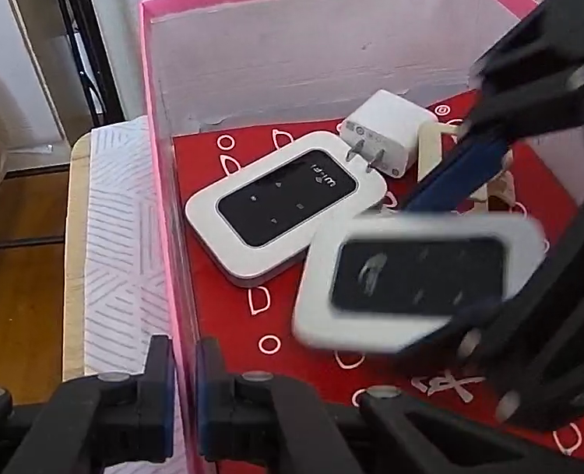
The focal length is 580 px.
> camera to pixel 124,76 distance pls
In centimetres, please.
109.5 centimetres
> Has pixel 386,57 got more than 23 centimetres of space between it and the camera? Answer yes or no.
yes
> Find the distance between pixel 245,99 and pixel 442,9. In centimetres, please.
13.1 centimetres
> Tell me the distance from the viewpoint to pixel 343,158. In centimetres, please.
31.4 centimetres
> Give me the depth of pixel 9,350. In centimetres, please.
101.1 centimetres
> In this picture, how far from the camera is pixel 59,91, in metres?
1.223 metres
